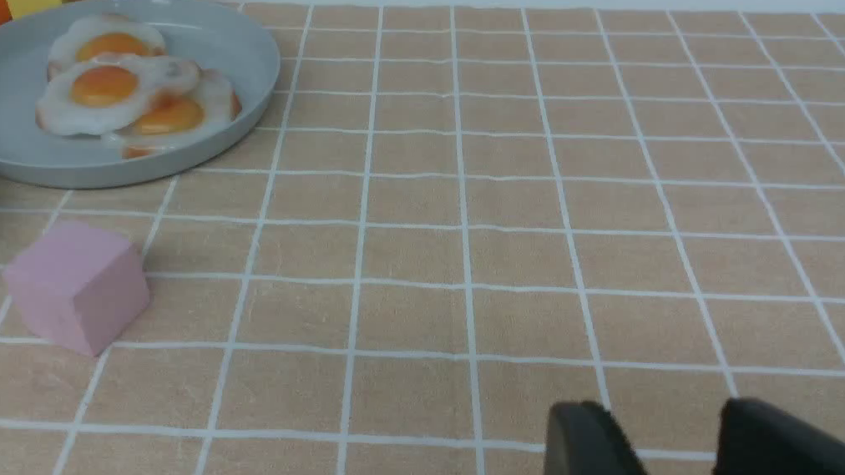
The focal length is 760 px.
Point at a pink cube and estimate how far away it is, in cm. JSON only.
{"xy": [73, 277], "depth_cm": 27.9}
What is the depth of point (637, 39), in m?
0.484
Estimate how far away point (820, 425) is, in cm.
27.1
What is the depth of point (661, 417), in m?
0.274
